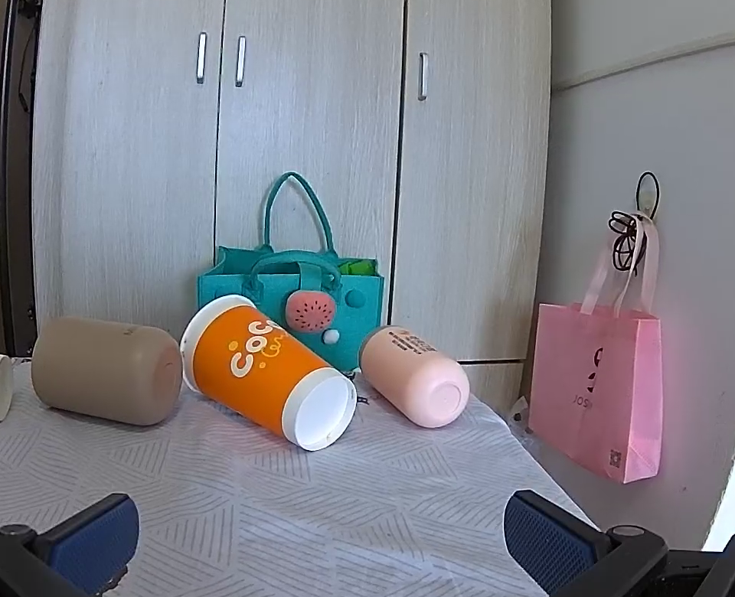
the surface at <113, 26> distance from viewpoint - 0.874 m
the surface at <733, 132> distance from viewpoint - 0.670 m
the patterned tablecloth at <236, 494> distance from viewpoint - 0.313 m
the surface at <272, 69> distance from viewpoint - 0.976 m
the surface at <295, 89> distance from viewpoint - 0.996 m
the surface at <111, 242> distance from viewpoint - 0.950 m
the surface at <641, 44> depth from viewpoint - 0.870 m
depth of the surface at <89, 99> - 0.889 m
